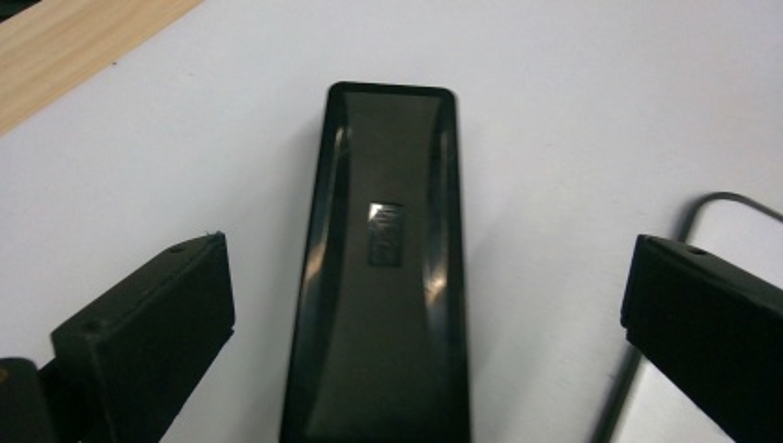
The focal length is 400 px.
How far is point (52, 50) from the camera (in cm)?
19.4
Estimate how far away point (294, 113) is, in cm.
18.0
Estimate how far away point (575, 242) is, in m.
0.16
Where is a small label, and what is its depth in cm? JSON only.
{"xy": [386, 216], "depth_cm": 12.7}
